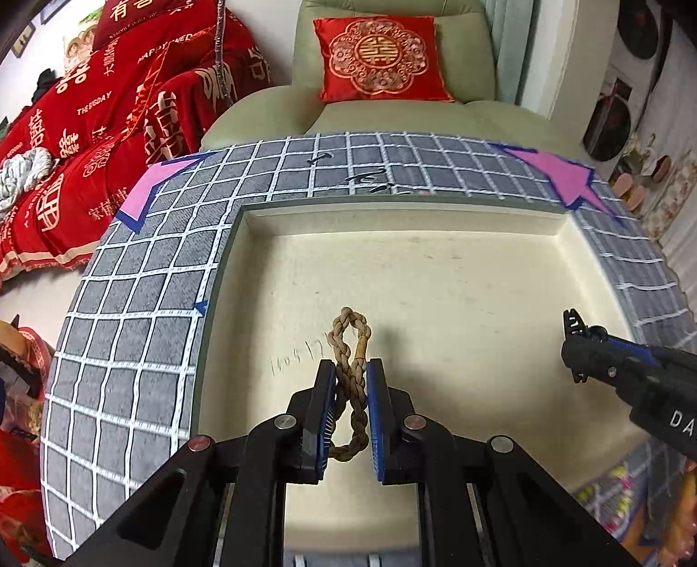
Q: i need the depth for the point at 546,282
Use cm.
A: 19.3 centimetres
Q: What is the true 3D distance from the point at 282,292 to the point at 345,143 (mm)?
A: 225 millimetres
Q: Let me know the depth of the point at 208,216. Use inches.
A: 9.6 inches
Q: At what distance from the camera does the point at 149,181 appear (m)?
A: 0.304 metres
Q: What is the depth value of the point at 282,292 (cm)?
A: 18.9 centimetres
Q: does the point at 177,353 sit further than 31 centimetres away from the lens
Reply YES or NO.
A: NO
